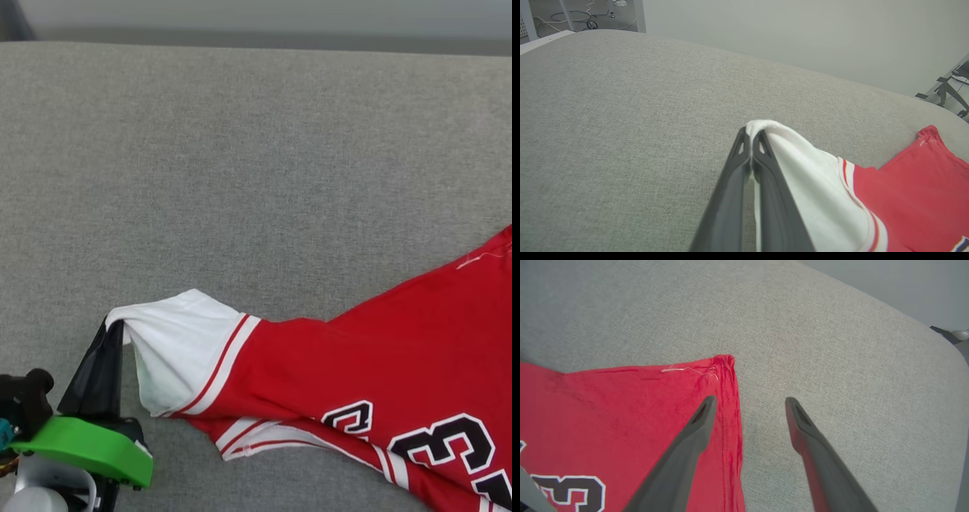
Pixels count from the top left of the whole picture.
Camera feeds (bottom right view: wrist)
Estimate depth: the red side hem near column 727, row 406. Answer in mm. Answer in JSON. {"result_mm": 208}
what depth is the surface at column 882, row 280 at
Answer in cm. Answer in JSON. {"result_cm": 42.3}
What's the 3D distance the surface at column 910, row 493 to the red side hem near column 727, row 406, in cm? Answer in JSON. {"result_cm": 27.1}
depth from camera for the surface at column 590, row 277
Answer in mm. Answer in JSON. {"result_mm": 229}
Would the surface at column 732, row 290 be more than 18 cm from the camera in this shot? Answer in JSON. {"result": true}
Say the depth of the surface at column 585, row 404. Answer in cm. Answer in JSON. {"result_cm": 19.4}
